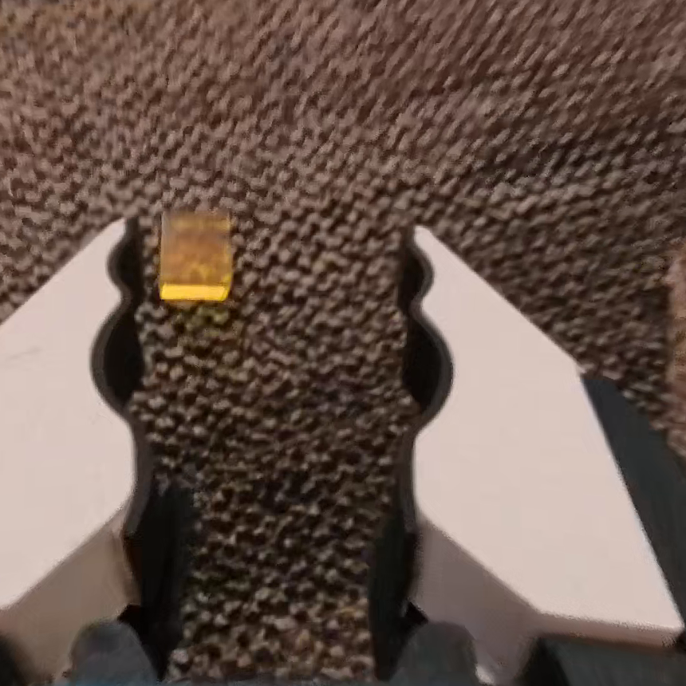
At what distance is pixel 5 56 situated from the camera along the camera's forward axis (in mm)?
227

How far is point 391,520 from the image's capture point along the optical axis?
0.247m

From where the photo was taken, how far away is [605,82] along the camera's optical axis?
29.3 cm

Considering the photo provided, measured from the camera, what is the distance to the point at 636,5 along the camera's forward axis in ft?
0.992

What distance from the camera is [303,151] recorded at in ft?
0.827

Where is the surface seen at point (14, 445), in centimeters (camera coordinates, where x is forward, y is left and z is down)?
(7.8, 4.1, 1.2)

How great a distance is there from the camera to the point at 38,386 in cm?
8.6

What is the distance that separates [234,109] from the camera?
247mm

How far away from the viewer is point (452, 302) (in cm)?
11.1

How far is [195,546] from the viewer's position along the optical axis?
223 millimetres

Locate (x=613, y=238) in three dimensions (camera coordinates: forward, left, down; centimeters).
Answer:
(28.1, -11.2, -4.6)
